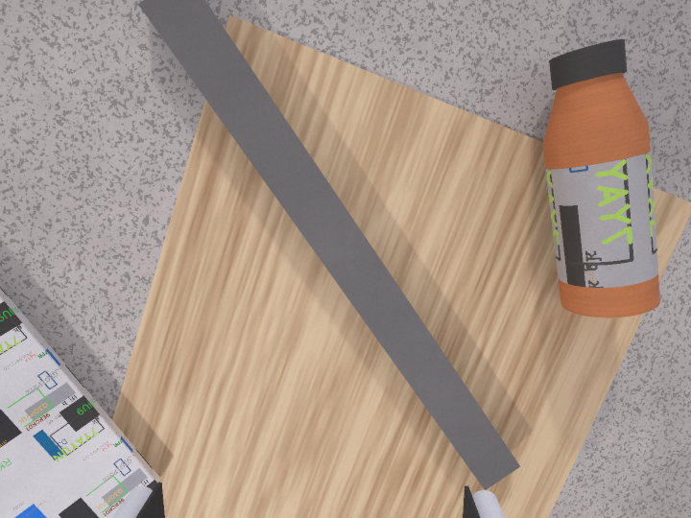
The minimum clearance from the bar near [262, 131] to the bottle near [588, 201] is 64 mm.
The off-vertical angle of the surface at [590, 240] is 43°.
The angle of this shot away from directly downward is 13°.
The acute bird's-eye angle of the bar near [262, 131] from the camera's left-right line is 56°.
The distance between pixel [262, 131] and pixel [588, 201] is 149 mm.
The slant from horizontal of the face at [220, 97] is 0°.
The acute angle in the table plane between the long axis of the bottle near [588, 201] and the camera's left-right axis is 78°.
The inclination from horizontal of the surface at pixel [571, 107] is 63°.
